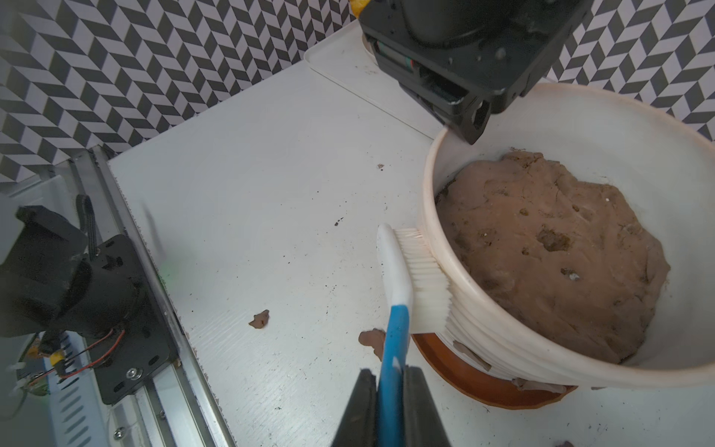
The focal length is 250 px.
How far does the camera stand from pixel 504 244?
0.613 feet

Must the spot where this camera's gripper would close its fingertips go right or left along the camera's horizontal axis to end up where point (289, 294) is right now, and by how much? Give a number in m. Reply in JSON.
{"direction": "left", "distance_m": 0.106}

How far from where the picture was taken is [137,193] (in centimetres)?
37.3

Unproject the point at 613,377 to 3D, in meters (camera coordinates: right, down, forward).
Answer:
(0.100, 0.056, 0.104)

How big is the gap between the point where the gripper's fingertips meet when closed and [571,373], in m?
0.09

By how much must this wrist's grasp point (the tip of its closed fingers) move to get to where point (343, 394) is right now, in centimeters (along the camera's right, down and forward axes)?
(-3.6, 10.2, 15.8)

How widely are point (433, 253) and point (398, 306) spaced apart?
0.137 ft

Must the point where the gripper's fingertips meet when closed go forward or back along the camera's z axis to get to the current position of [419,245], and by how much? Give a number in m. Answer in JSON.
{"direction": "forward", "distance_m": 0.049}

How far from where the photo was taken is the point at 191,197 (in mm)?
368

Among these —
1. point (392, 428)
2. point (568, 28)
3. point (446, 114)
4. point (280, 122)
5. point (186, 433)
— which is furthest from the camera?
point (280, 122)

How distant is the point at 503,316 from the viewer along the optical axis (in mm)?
112

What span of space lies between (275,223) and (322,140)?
15.6 cm

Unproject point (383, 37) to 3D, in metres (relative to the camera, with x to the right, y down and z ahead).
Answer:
(0.005, -0.095, 0.131)

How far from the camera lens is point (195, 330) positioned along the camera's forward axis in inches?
11.14

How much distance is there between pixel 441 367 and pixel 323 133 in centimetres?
36.3

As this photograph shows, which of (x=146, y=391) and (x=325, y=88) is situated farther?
(x=325, y=88)

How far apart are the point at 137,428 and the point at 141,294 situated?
126 mm

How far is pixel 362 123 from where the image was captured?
16.87 inches

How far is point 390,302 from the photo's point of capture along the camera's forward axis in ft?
0.37

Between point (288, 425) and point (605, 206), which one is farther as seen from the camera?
point (288, 425)

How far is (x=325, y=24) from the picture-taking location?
0.55 meters

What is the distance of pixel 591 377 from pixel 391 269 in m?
0.10

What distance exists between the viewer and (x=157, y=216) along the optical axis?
354 mm

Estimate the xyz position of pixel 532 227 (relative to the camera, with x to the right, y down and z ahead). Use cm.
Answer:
(12.1, -0.4, 19.1)

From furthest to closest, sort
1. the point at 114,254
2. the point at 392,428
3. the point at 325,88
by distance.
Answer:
the point at 325,88 > the point at 114,254 > the point at 392,428

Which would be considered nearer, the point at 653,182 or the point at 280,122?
the point at 653,182

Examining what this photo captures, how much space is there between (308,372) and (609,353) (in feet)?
0.82
